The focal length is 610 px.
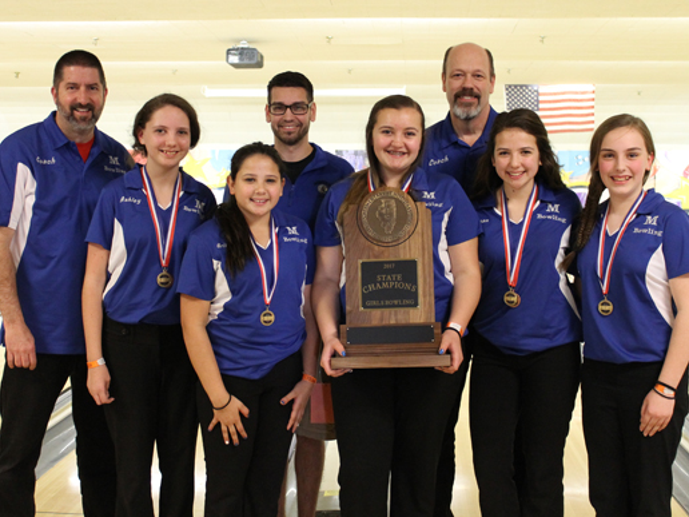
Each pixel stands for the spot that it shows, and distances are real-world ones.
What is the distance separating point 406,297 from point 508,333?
1.13 feet

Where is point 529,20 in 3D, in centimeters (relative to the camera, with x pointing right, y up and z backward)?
(161, 207, -536)

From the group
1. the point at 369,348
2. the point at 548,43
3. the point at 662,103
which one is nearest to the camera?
the point at 369,348

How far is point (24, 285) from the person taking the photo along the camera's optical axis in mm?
1910

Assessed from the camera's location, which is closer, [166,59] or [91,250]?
[91,250]

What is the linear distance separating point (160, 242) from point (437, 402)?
93cm

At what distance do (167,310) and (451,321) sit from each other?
2.72ft

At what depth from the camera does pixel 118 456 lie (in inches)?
71.9

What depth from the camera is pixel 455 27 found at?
18.2ft

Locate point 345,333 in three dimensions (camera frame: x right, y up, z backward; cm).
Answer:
(0, -21, -168)

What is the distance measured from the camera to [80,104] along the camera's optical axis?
6.46 ft

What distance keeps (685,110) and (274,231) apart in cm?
992

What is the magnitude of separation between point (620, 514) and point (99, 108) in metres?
2.04

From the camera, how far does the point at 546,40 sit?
19.3 ft

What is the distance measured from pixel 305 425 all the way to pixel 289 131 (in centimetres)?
106

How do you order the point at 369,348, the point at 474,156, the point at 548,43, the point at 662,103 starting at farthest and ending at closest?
the point at 662,103
the point at 548,43
the point at 474,156
the point at 369,348

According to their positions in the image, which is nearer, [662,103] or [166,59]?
[166,59]

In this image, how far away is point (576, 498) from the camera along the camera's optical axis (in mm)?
2623

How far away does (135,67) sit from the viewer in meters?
7.31

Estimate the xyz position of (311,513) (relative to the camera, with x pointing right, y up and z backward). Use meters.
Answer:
(-0.12, -0.92, -2.20)

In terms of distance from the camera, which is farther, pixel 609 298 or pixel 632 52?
pixel 632 52

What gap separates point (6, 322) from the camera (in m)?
1.87

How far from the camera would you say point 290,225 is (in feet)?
6.15
